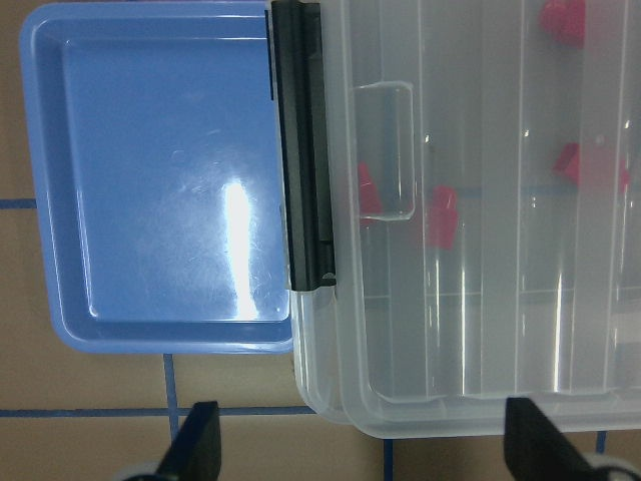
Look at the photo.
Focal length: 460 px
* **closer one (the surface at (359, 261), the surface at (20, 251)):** the surface at (359, 261)
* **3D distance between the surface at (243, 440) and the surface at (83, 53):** 43.0 centimetres
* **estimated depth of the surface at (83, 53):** 43.7 centimetres
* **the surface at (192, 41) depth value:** 43.3 centimetres
